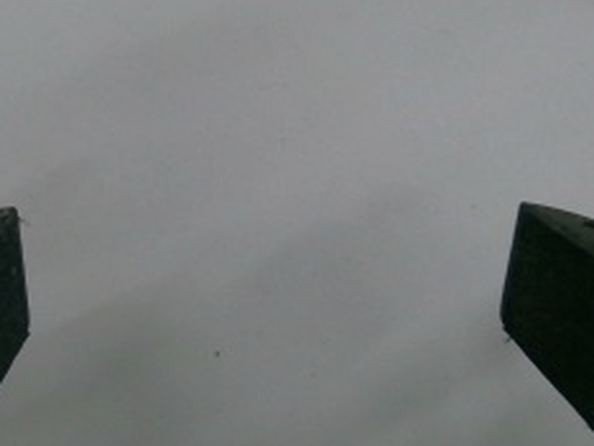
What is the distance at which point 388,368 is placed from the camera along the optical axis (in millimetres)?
123

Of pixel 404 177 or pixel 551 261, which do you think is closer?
pixel 551 261

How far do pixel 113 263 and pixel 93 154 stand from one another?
0.101 ft

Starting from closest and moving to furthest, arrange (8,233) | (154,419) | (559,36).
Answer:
(8,233), (154,419), (559,36)

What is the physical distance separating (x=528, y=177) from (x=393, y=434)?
0.069 meters

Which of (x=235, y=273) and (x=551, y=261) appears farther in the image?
(x=235, y=273)

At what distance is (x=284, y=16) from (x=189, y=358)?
3.84 inches

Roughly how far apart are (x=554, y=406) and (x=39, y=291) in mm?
113

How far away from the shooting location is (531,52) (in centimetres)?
15.7

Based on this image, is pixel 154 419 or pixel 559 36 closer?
pixel 154 419

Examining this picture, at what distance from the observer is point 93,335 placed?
120mm

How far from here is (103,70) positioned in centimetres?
14.6

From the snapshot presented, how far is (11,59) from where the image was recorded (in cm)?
14.6

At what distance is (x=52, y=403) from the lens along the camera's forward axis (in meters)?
0.114

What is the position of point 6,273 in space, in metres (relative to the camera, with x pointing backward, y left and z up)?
(-0.079, 0.045, -0.008)

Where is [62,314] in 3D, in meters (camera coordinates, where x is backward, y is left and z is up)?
(-0.121, 0.054, -0.021)

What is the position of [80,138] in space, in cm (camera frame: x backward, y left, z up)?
(-13.8, 5.7, 2.2)

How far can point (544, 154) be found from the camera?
0.146 meters

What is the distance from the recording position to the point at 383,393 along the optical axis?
0.121 metres

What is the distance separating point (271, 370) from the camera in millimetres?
121

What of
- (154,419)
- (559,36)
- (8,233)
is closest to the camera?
(8,233)

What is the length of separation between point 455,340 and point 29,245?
0.100 meters

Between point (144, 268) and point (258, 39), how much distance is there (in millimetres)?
72
